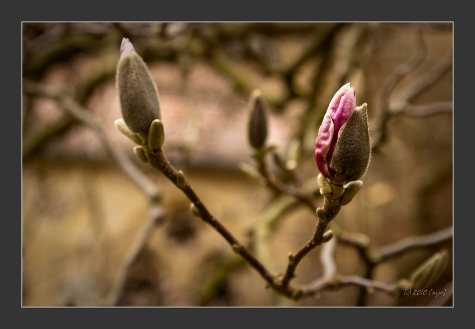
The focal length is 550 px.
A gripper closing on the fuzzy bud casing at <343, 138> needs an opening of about 2.0 cm.
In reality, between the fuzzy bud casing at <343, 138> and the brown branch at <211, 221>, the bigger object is the brown branch.
